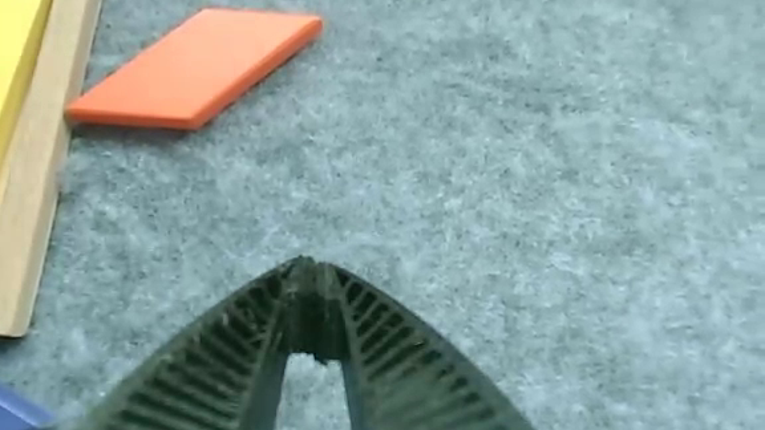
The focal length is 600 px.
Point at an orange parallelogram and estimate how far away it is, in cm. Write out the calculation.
Pixel: (194, 63)
Opposite edges: (170, 32), (223, 110)
Size in pixels = sqrt((223 - 170)^2 + (110 - 32)^2) = 94 px
Physical size ≈ 2.7 cm
Depth = focal length * physical size / size in pixels = 600 * 2.7 / 94 = 17.2 cm
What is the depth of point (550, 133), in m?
0.177
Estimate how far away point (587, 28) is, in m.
0.188
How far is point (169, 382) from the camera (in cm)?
8.8
